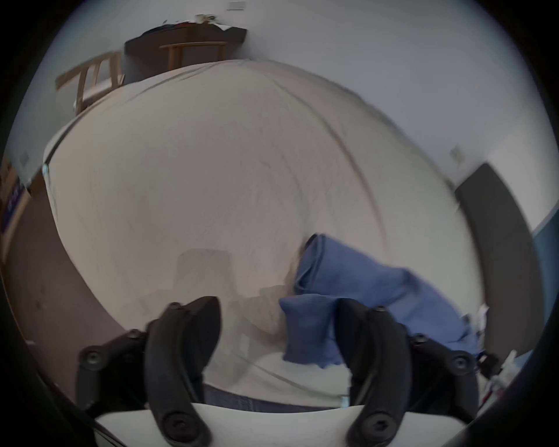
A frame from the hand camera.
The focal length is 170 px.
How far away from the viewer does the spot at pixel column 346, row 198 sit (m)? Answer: About 0.240 metres
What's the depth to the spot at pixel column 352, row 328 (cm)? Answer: About 7.2 centimetres
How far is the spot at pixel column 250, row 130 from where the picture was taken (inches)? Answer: About 9.8 inches
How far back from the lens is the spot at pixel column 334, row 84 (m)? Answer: About 0.836 metres
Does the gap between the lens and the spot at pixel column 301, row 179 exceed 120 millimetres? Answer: Yes
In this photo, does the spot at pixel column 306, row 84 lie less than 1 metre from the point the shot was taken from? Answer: Yes
